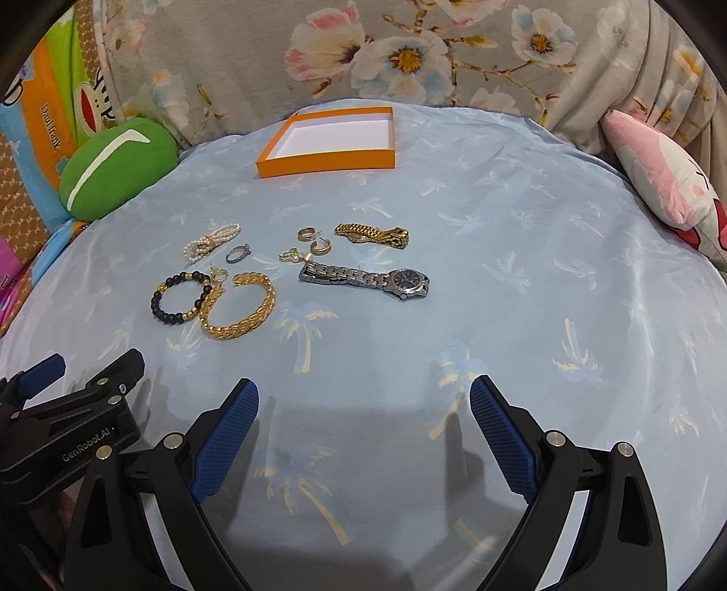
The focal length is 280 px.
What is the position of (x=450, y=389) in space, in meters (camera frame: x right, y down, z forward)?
(0.045, 0.044, 0.138)

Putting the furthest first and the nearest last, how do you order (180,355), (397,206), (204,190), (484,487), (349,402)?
(204,190) → (397,206) → (180,355) → (349,402) → (484,487)

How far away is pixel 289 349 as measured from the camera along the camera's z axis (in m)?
0.162

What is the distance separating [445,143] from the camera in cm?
41.1

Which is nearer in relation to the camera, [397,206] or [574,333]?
[574,333]

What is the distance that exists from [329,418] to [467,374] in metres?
0.077

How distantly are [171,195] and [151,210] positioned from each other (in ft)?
0.169

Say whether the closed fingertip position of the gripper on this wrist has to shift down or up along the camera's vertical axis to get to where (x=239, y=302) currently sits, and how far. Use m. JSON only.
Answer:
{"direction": "up", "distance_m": 0.039}

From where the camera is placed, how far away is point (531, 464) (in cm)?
6.1

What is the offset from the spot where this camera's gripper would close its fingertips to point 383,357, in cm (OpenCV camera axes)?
(0.9, -0.8, 2.6)

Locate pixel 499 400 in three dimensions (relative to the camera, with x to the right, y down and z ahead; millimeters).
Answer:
(49, 35, 91)

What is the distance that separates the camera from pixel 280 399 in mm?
139

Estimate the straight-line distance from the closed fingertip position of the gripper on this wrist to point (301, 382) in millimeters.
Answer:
40

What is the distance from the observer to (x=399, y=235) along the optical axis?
0.219 meters

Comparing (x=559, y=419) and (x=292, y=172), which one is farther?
(x=292, y=172)

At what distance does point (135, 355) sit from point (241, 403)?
9.5cm

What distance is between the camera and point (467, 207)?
0.879 feet

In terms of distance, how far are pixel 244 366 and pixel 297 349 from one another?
0.035 meters

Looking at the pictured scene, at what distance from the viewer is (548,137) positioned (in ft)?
1.519

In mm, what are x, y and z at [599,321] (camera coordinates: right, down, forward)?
(175, 11, 157)

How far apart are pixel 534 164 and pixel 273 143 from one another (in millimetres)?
457

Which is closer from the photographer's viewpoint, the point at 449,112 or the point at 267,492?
the point at 267,492

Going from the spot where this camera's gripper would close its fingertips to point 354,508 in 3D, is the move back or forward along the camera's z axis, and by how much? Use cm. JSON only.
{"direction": "back", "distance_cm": 2.9}

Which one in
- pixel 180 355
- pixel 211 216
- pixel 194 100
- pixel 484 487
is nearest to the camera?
pixel 484 487

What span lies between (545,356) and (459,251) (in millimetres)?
110

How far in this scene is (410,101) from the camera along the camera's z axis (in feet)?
1.647

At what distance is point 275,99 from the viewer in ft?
1.639
